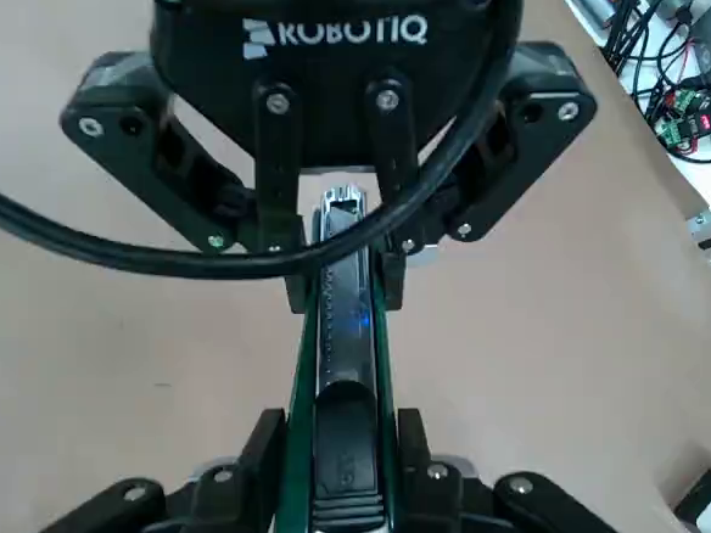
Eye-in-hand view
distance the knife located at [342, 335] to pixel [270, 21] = 9.2 centimeters.
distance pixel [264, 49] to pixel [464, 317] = 49.2 centimeters.
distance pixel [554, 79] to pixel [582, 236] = 52.0 centimeters.
